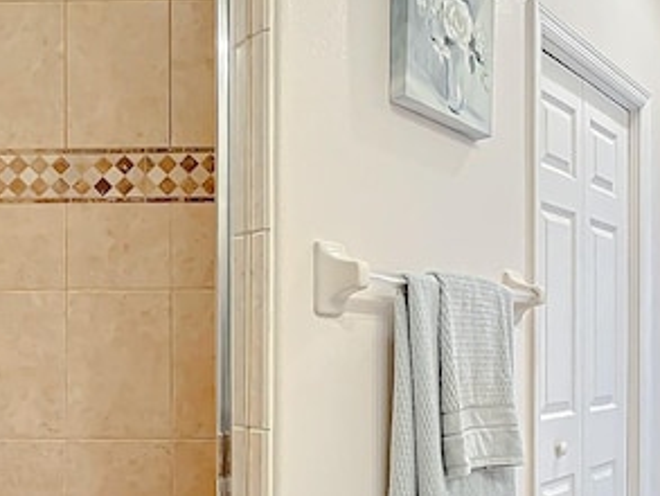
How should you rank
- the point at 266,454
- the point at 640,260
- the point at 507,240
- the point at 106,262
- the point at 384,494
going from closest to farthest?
1. the point at 266,454
2. the point at 384,494
3. the point at 507,240
4. the point at 106,262
5. the point at 640,260

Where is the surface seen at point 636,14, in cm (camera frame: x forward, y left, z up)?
(225, -102, 75)

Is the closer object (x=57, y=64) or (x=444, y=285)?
(x=444, y=285)

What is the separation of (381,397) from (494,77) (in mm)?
807

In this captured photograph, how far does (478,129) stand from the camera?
1390 mm

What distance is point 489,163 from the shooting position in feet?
4.80

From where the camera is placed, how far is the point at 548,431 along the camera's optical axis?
1661 mm

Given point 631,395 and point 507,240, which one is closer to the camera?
point 507,240

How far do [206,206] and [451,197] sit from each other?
31.1 inches

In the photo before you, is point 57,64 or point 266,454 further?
point 57,64

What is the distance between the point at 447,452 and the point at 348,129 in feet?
1.96

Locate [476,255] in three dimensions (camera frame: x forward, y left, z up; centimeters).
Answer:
(139, -32, -3)

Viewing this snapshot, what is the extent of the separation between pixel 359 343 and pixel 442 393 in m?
0.18

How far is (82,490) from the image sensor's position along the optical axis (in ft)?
5.60

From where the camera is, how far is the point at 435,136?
1309 mm

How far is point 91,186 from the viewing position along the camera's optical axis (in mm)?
1836

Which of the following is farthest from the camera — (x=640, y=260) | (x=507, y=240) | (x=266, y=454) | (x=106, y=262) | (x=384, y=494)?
(x=640, y=260)

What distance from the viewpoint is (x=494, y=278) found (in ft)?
4.71

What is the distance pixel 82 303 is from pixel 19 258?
0.72 feet

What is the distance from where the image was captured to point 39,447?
1.72 metres

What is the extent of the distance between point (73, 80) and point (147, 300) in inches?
26.3

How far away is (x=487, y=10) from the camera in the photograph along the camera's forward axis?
57.1 inches

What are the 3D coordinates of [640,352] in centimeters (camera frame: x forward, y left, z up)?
(211, -106, -37)
